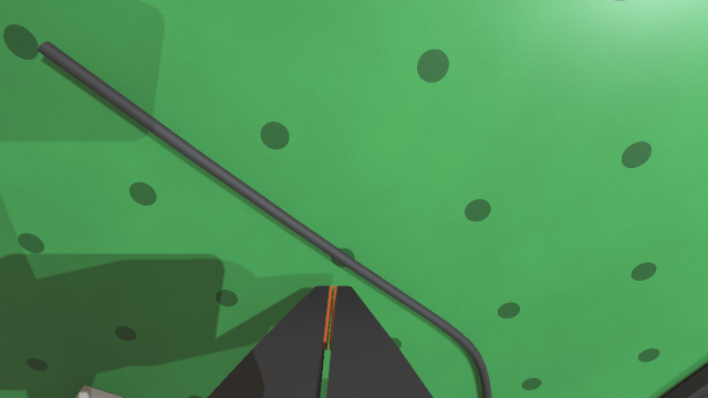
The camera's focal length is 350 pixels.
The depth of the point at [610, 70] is 9.6 centimetres.
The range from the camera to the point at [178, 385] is 16.1 centimetres.
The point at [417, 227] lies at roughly 12.0 centimetres from the camera.
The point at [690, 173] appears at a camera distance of 11.0 centimetres.
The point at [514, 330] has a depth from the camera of 14.3 centimetres.
